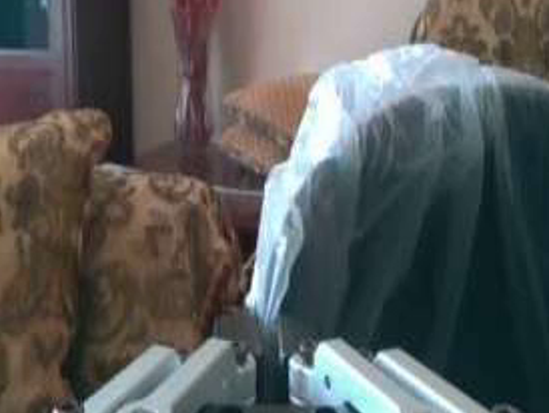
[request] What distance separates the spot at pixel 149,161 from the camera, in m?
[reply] It's roughly 2.252 metres from the lens.
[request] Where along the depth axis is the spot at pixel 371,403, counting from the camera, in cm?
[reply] The camera is 15.5 centimetres from the spot at pixel 371,403.
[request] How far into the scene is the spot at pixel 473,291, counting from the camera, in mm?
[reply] It's 271 millimetres away.
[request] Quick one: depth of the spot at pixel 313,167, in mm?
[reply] About 251 millimetres.
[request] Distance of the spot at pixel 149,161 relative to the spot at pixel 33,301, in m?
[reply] Close to 1.266 metres.
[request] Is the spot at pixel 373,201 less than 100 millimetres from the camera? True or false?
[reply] False
